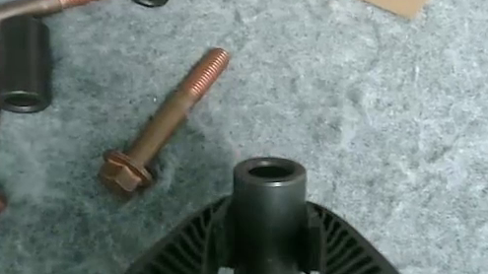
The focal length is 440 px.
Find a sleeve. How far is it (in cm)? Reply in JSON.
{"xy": [270, 186], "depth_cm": 11.3}
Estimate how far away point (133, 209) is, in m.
0.163
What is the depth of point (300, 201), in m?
0.119
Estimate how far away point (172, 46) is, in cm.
19.5
